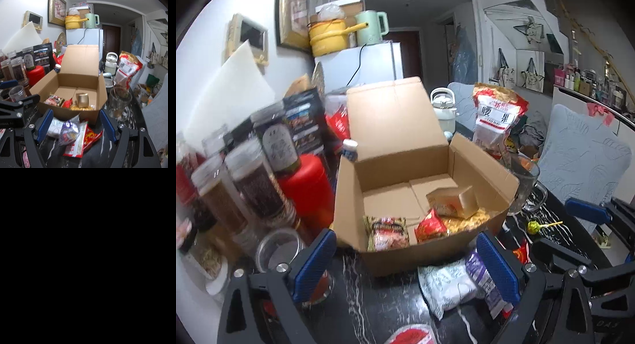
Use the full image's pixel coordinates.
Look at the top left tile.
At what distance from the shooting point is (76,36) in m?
0.95

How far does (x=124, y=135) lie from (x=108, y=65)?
0.61 metres

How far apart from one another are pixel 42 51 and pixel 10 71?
0.23 m

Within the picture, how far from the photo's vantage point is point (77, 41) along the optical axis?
987 mm

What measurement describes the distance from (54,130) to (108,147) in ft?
0.60

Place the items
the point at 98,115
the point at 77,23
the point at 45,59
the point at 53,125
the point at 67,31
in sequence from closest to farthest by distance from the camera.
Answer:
the point at 53,125 → the point at 98,115 → the point at 45,59 → the point at 77,23 → the point at 67,31

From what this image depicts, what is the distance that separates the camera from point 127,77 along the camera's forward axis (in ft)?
1.16

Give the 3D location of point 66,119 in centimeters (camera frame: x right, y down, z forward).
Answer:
(-6.4, 12.9, 26.7)

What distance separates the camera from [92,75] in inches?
16.76

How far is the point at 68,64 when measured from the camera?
0.46 metres

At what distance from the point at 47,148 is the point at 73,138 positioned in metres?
0.11

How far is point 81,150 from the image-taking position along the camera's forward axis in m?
0.14

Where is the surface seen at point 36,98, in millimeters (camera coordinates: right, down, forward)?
(-84, 26, 122)

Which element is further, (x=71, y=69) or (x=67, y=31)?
(x=67, y=31)

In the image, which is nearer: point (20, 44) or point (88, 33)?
point (20, 44)

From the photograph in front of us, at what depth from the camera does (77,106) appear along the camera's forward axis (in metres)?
0.28

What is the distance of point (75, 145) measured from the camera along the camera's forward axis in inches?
6.31
